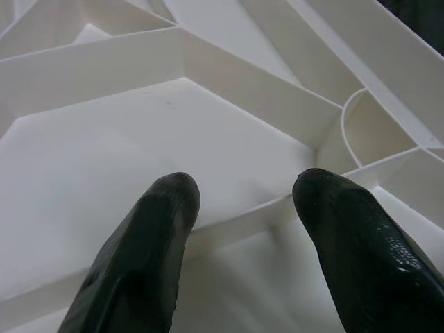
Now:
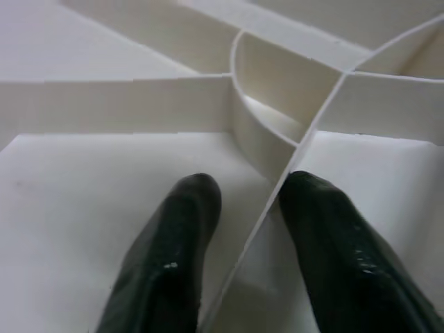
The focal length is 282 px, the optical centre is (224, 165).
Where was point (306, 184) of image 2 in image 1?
on the gripper
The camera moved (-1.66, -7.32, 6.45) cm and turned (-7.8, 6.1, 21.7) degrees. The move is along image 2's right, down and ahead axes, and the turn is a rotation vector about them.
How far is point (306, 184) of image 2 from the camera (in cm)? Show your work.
Same point in image 1: it moves with the camera, so can't triangulate
Depth by eye ≈ 8.2 cm
